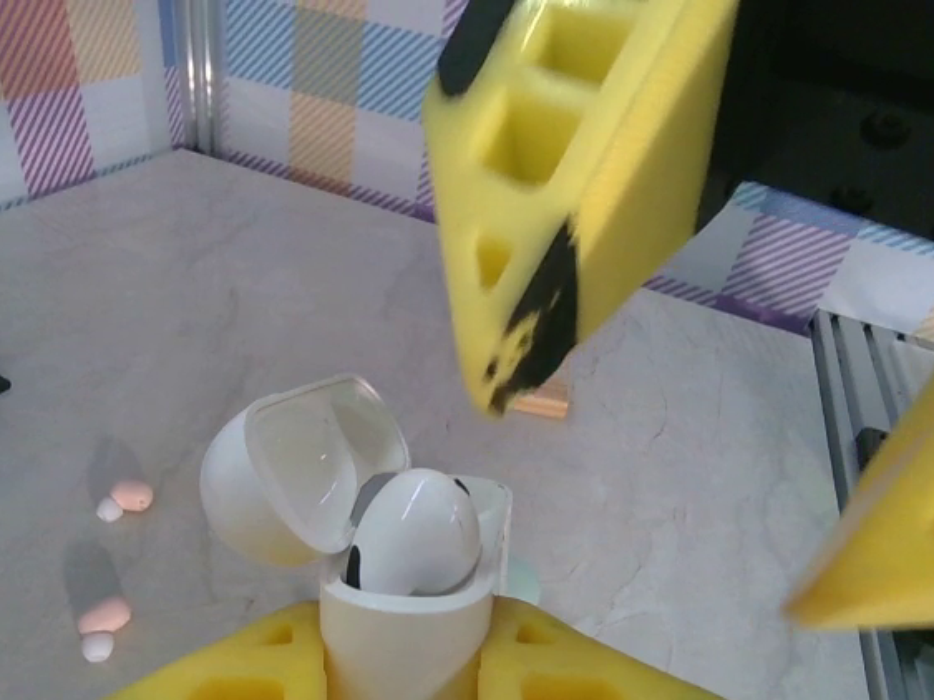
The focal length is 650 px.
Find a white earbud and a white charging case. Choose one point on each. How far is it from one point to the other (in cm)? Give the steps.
White earbud: at (417, 531), depth ≈ 7.6 cm
White charging case: at (392, 656), depth ≈ 7.0 cm
Difference across the image ≈ 1.3 cm
Depth difference = 7.6 - 7.0 = 0.6 cm
Total distance = √(difference across the image² + depth difference²) = √(1.3² + 0.6²) = 1.4 cm
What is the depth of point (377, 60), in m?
0.705
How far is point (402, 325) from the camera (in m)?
0.517
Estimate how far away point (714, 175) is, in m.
0.103
